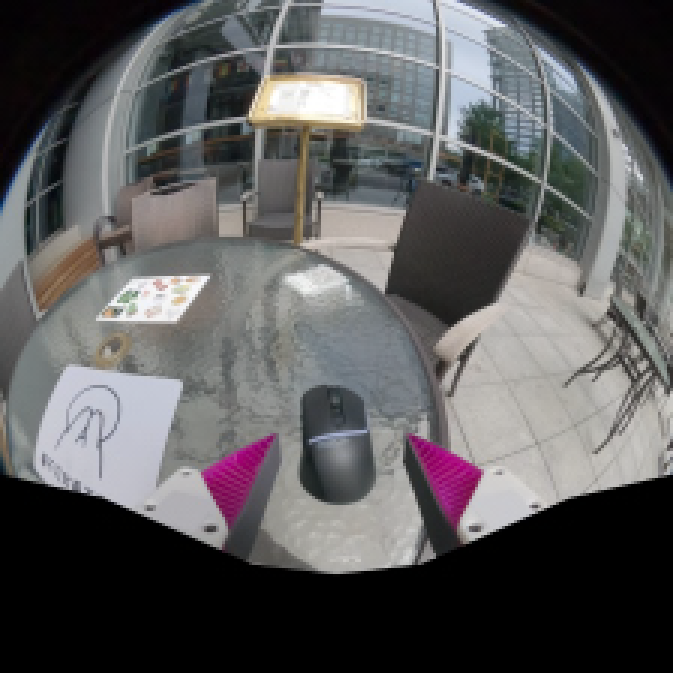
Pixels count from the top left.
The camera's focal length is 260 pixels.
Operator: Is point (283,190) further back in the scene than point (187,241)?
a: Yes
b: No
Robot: a
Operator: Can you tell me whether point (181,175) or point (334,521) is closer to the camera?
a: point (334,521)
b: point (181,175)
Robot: a
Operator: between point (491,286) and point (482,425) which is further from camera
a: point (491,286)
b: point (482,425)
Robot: b
